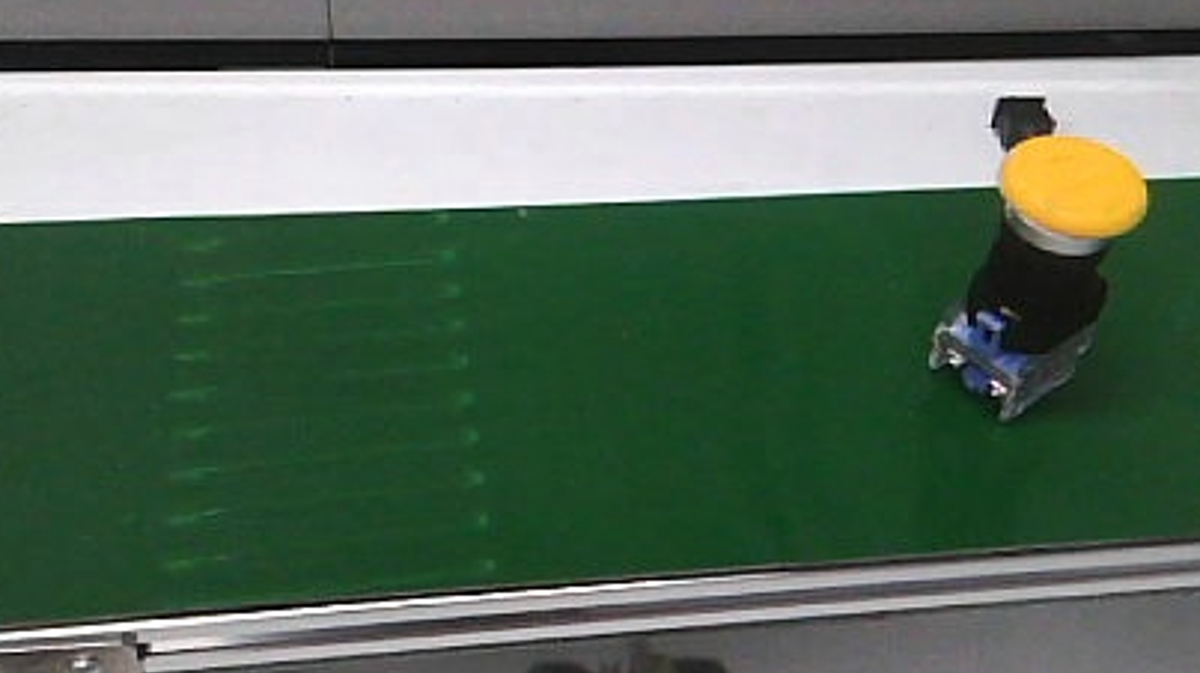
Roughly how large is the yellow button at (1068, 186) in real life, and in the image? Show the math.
True size ~ 3.4 cm
Edges: (1001, 186), (1144, 186)
Apparent size = 1144 - 1001 = 143 px
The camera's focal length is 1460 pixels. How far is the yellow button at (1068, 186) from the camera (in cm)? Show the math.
Depth = focal length * true size / apparent size = 1460 * 3.4 / 143 = 34.7 cm
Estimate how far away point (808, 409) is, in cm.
40.7
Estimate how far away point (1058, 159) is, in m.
0.366
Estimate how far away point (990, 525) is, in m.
0.384
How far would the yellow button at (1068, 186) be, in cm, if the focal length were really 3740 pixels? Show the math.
Depth = focal length * true size / apparent size = 3740 * 3.4 / 143 = 88.9 cm
